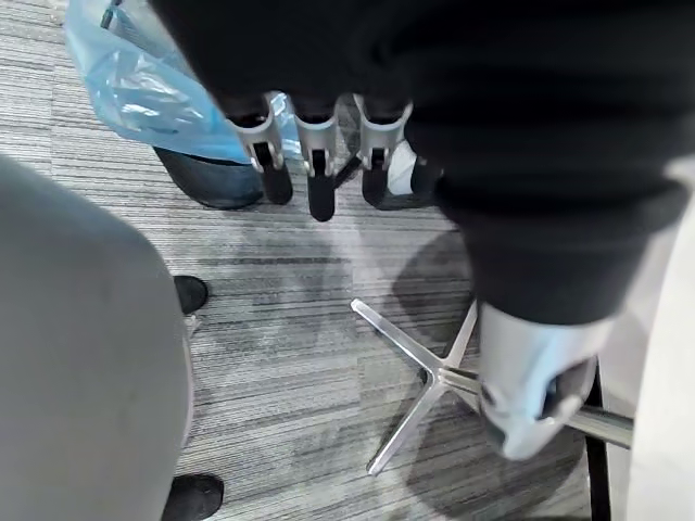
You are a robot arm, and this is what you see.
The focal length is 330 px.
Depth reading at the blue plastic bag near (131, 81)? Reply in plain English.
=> Roughly 248 mm.
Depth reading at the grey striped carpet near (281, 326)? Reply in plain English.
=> Roughly 592 mm.
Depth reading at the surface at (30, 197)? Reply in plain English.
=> Roughly 138 mm.
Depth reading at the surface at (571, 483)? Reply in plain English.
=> Roughly 848 mm.
